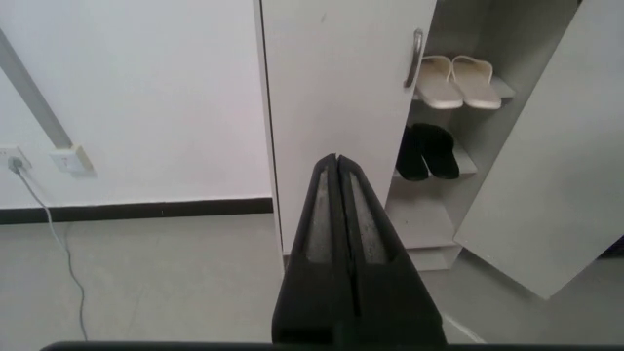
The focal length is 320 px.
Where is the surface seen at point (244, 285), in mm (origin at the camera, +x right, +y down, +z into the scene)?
(-192, 306, 931)

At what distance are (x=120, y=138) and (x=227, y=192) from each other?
0.338m

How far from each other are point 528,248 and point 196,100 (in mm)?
864

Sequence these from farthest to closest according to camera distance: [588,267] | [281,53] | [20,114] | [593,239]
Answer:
[588,267]
[20,114]
[593,239]
[281,53]

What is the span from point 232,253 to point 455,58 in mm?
795

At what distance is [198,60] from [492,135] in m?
0.685

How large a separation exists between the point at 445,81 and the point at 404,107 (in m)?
0.150

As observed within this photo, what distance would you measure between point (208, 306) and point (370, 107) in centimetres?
69.7

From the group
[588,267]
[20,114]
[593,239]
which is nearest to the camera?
[593,239]

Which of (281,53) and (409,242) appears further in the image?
(409,242)

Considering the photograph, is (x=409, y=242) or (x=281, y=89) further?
(x=409, y=242)

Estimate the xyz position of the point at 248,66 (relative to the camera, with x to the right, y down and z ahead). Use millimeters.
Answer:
(-148, -267, 758)

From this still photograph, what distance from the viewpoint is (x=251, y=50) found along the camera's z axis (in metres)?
0.716

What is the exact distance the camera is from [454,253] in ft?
2.982

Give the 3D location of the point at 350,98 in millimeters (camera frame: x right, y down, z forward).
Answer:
(66, -133, 529)

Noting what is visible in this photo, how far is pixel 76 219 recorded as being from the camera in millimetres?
1056

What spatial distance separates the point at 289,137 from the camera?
56.9 centimetres

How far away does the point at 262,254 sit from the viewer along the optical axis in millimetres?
995

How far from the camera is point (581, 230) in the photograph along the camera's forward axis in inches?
24.76

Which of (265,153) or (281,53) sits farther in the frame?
(265,153)

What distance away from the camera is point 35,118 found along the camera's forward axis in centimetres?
78.8

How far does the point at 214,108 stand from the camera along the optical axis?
0.827m

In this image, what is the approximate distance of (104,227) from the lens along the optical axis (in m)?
1.050
